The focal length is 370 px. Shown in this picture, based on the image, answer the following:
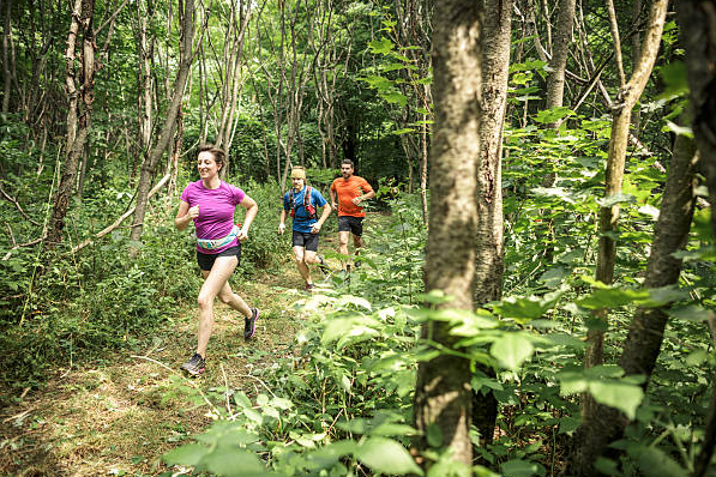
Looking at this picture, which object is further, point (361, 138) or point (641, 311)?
point (361, 138)

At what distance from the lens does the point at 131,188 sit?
23.8 ft

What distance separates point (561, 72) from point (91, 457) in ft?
15.3

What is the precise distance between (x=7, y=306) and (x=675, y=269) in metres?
5.37

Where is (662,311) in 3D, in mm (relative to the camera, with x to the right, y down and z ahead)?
(918, 218, 1119)

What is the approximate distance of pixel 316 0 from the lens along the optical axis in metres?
9.82

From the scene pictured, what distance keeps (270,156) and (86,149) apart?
8711 millimetres

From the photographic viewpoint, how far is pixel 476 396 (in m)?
1.70

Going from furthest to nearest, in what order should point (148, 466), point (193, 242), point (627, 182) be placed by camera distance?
point (193, 242) → point (148, 466) → point (627, 182)

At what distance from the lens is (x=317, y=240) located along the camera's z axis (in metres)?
6.08

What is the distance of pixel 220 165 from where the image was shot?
4.01 meters

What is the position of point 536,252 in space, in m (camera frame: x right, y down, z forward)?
(1.19, 0.09, 2.47)

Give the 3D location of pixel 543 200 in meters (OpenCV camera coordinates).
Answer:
(1.03, -0.21, 2.04)

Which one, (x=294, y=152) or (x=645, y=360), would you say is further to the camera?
(x=294, y=152)

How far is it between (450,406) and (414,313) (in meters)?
0.31

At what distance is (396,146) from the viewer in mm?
16357

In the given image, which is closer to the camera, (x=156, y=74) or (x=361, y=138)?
(x=156, y=74)

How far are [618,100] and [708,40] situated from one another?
33.9 inches

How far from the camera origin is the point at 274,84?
46.6ft

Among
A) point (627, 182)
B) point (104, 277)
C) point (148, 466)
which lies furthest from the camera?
point (104, 277)

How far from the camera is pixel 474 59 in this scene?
41.0 inches

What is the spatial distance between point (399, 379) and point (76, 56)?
5001mm

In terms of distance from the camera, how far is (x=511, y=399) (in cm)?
171
